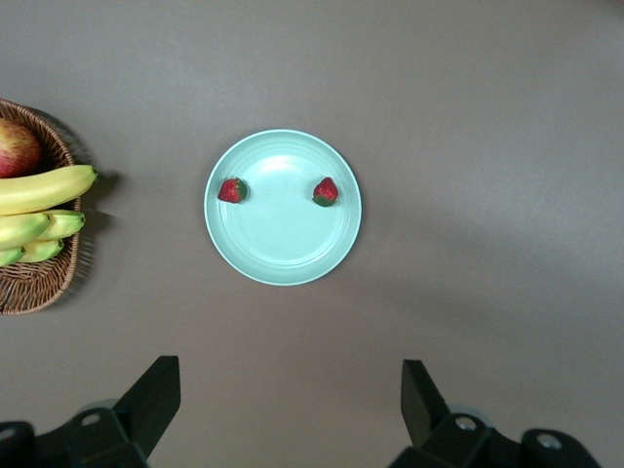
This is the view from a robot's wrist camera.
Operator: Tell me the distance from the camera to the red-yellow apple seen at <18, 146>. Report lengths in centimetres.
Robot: about 43.6 cm
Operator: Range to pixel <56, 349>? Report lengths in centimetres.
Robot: about 55.7 cm
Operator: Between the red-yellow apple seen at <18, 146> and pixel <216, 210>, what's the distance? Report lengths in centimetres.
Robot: about 23.6 cm
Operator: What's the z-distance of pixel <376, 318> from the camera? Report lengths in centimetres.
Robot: about 53.3 cm
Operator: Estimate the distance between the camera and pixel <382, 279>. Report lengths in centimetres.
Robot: about 52.1 cm
